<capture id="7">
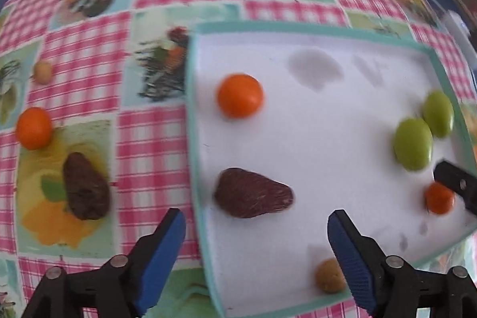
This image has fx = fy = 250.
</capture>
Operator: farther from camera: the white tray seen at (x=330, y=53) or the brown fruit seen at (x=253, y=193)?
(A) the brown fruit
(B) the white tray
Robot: B
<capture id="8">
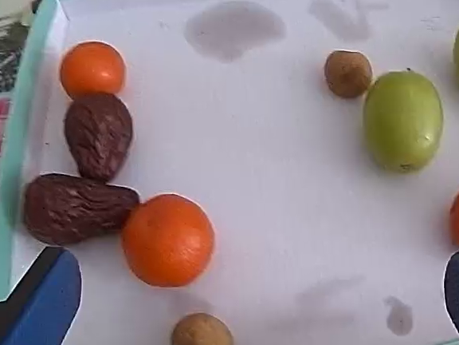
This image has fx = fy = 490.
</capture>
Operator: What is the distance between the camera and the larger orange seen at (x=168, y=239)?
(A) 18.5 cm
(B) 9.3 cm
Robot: A
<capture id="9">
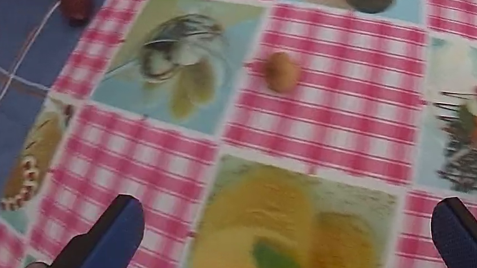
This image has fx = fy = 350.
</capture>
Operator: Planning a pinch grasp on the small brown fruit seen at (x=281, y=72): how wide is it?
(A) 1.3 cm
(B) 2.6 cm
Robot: B
